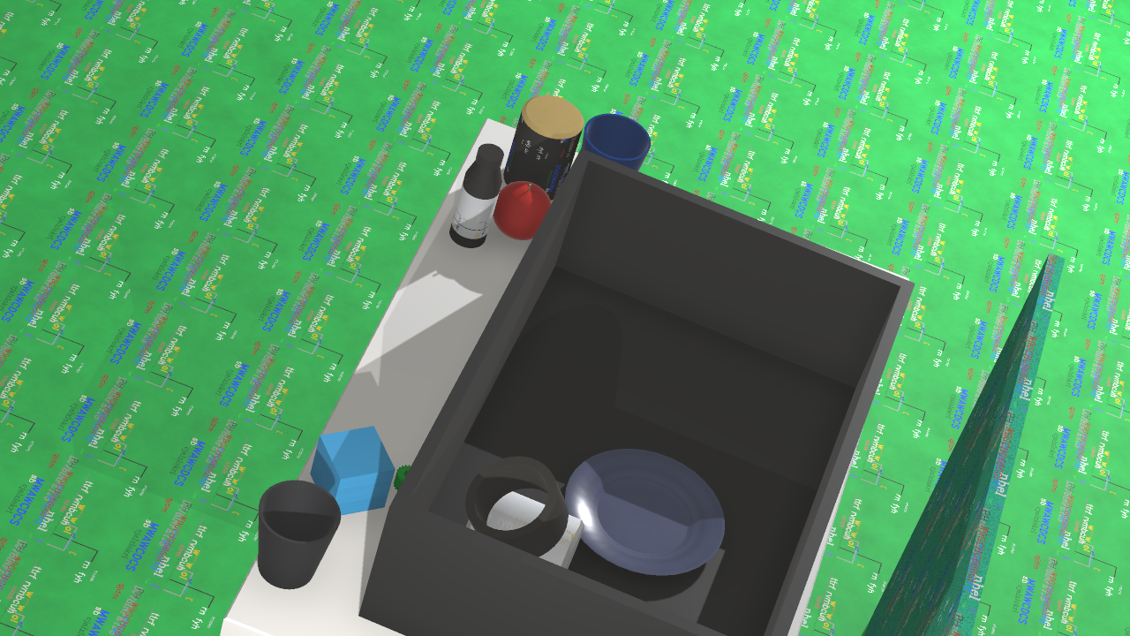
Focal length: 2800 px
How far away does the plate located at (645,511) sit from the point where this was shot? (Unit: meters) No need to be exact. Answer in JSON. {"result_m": 3.0}
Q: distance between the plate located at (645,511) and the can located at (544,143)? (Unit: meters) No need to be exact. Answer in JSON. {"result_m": 0.5}
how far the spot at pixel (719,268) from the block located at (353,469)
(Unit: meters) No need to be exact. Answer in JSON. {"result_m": 0.5}
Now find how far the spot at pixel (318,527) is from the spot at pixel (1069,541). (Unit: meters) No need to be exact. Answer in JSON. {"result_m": 1.5}
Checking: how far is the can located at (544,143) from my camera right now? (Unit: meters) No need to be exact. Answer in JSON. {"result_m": 3.2}
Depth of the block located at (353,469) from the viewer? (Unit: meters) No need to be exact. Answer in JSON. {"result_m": 2.9}
